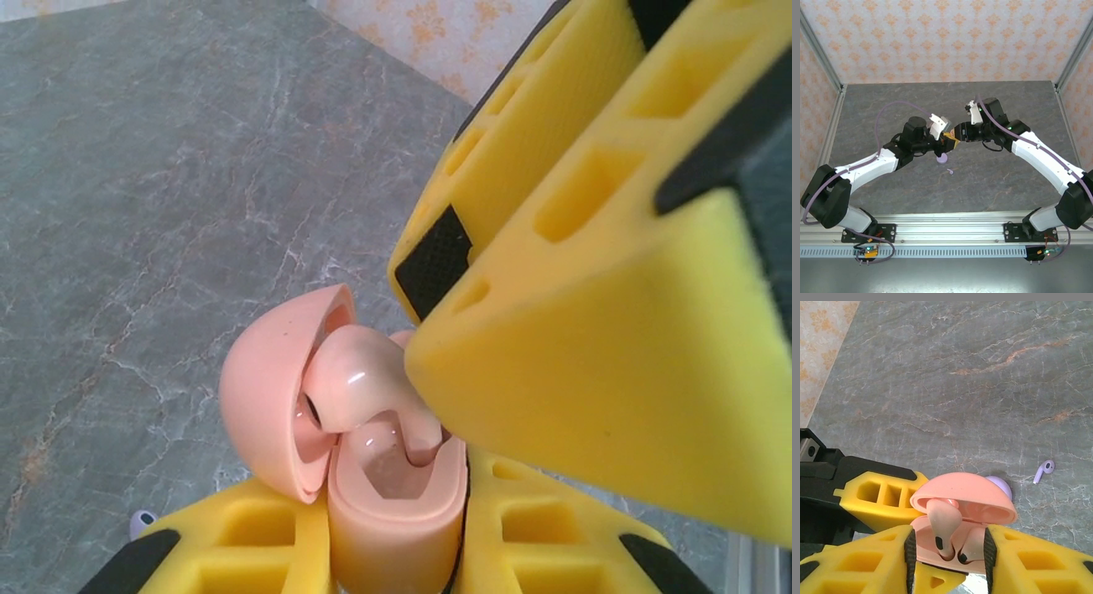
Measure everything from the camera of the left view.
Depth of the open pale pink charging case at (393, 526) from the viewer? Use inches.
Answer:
About 2.5 inches
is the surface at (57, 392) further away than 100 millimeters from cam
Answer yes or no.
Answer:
Yes
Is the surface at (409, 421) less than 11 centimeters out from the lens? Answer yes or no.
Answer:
Yes
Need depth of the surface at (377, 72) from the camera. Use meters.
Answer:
About 0.579 meters
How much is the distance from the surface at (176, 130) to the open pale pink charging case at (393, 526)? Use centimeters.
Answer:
About 42.3 centimeters
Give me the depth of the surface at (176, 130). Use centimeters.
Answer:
About 40.6 centimeters
